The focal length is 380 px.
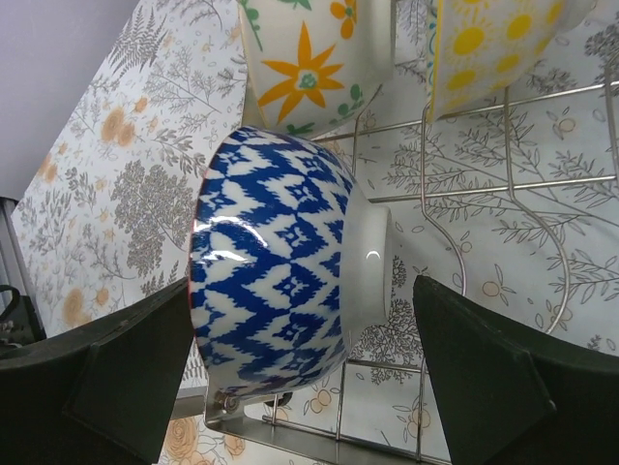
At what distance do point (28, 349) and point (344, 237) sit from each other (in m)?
0.090

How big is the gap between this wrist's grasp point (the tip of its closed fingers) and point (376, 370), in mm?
106

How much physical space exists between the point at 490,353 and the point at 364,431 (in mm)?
162

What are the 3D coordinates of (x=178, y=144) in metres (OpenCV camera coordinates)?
(-0.132, -0.092, 0.381)

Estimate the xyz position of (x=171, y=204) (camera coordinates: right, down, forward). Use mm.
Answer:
(-133, -31, 365)

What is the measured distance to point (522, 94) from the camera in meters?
0.218

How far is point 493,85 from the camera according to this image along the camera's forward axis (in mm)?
148

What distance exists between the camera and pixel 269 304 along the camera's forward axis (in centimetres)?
11.7

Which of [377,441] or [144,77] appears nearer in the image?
[377,441]

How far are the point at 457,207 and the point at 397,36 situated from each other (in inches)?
5.48

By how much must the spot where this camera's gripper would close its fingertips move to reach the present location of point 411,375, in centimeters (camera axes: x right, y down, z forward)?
(5.9, 5.9, 6.5)

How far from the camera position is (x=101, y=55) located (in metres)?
0.549

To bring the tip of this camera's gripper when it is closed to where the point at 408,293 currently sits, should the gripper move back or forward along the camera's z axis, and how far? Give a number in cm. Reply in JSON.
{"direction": "forward", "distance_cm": 7.7}

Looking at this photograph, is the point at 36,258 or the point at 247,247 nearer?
the point at 247,247

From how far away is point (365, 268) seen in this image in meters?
0.134

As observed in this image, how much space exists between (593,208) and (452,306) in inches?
5.19

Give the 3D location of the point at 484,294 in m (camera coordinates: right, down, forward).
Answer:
(0.094, 0.031, 0.204)

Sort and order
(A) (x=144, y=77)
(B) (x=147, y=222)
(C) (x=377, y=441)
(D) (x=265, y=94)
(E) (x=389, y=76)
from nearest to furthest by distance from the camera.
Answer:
1. (D) (x=265, y=94)
2. (E) (x=389, y=76)
3. (C) (x=377, y=441)
4. (B) (x=147, y=222)
5. (A) (x=144, y=77)

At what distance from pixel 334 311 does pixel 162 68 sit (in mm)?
417

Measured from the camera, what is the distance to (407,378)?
0.707 feet

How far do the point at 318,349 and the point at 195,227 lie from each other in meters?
0.057

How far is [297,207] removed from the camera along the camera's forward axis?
12.1 centimetres

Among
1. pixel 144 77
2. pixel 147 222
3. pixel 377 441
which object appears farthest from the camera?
pixel 144 77

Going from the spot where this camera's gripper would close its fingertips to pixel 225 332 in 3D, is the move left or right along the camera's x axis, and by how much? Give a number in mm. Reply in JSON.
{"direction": "left", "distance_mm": 25}

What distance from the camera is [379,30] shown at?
0.161m

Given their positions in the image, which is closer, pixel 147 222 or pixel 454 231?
pixel 454 231

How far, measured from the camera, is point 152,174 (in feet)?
1.292
